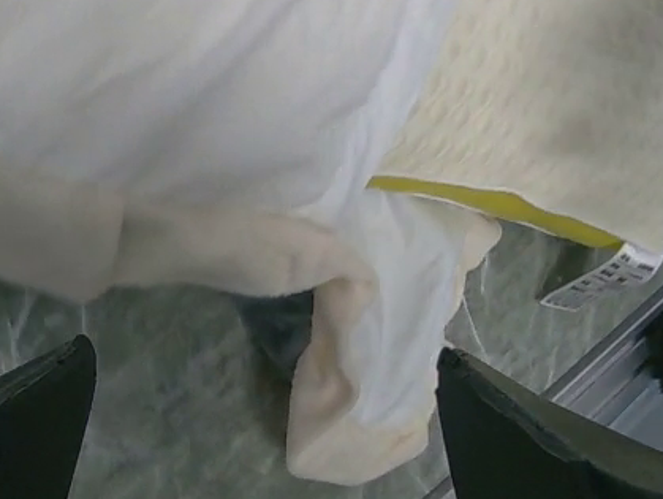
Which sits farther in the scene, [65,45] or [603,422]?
[603,422]

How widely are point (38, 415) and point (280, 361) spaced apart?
7.41 inches

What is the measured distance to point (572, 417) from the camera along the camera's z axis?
0.10 meters

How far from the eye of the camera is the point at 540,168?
317mm

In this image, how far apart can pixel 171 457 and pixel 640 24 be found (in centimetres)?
31.9

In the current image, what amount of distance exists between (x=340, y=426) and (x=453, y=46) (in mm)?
183

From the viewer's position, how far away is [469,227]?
0.37 m

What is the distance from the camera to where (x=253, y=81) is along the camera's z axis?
202mm

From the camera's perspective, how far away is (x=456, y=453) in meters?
0.13

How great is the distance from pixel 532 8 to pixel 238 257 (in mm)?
175

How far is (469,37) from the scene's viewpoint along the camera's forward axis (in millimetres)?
263

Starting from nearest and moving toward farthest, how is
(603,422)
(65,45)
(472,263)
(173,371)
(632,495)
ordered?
(632,495)
(65,45)
(173,371)
(472,263)
(603,422)

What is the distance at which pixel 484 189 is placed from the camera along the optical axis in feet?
1.02

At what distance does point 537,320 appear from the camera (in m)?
0.45

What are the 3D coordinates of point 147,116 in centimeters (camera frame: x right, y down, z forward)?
(-5.6, -4.0, 18.6)

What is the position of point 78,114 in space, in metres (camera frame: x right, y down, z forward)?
(-0.072, -0.038, 0.174)

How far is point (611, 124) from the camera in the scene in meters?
0.33

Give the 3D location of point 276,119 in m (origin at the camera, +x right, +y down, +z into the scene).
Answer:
(-0.019, -0.044, 0.211)

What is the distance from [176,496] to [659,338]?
0.44m

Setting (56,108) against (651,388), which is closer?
(56,108)

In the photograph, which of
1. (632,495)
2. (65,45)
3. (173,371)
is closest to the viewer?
(632,495)

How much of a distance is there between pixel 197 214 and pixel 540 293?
0.31 metres

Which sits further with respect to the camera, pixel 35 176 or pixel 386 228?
pixel 386 228
